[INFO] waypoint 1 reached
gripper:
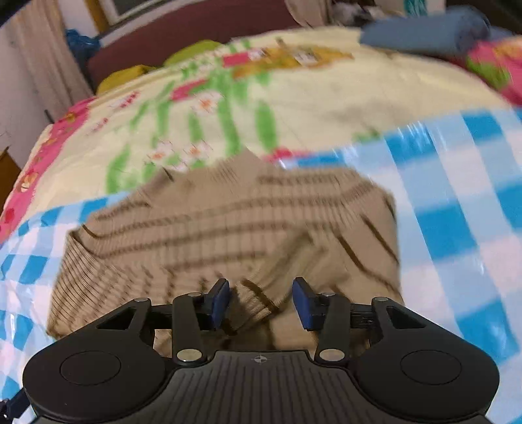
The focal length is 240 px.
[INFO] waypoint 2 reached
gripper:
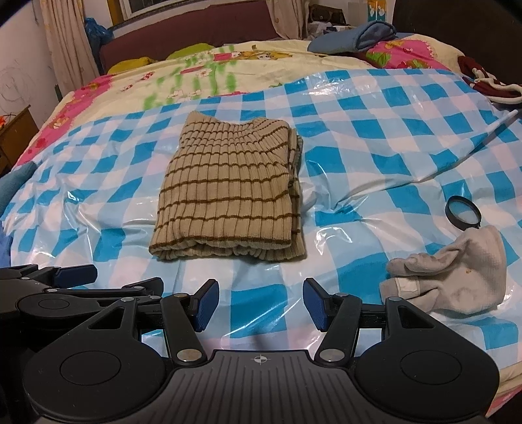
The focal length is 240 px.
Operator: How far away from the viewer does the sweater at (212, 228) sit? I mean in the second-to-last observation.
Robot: 22.5 centimetres
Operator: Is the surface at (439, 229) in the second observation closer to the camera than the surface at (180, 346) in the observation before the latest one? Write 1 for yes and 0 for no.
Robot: 0
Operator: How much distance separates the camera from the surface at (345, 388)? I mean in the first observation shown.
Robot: 4.4 centimetres
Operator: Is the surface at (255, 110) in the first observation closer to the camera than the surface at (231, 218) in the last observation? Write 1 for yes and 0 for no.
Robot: 0
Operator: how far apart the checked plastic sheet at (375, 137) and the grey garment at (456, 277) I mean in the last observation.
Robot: 29.4 centimetres
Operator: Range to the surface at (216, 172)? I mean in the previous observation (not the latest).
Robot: 27.8 centimetres
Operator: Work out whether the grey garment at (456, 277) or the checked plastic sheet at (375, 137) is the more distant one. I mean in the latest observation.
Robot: The checked plastic sheet
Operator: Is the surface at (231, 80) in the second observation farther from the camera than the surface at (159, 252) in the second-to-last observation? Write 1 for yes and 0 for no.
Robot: 1
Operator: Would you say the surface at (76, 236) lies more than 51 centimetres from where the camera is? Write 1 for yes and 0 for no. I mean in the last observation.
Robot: 0
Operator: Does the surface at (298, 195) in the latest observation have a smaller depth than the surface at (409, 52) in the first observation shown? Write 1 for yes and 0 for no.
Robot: 1
